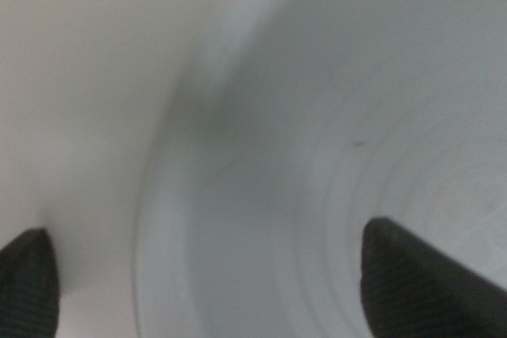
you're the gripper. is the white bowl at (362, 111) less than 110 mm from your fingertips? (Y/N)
Y
